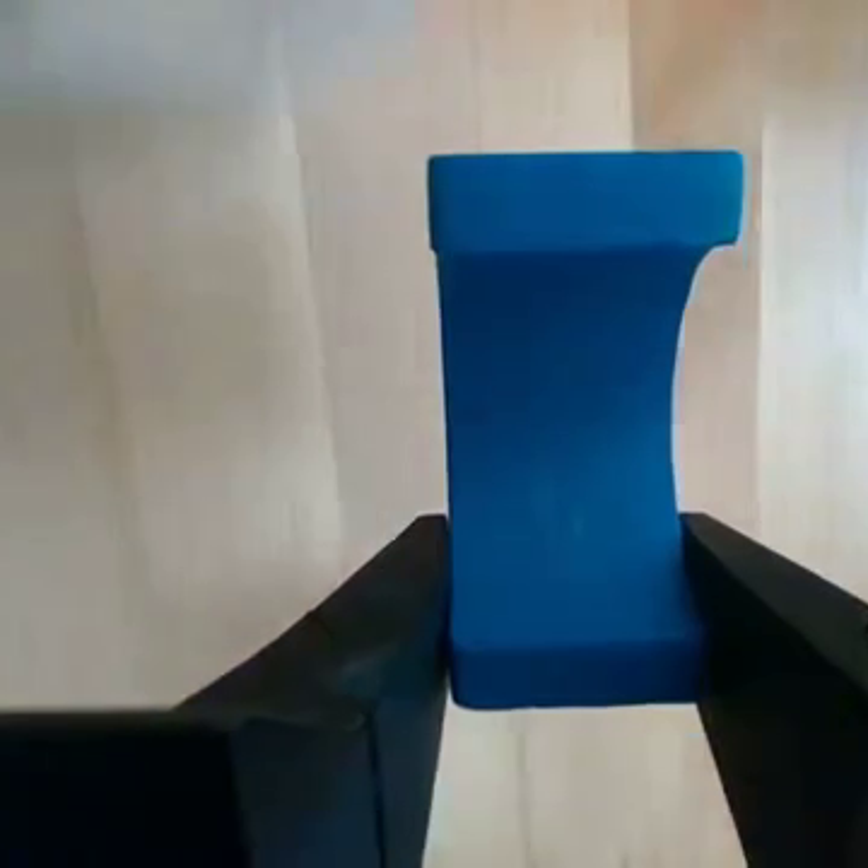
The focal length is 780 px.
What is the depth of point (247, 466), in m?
0.187
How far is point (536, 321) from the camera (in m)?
0.085
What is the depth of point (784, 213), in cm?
24.5
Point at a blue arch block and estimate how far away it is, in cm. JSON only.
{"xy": [575, 232], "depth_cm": 7.4}
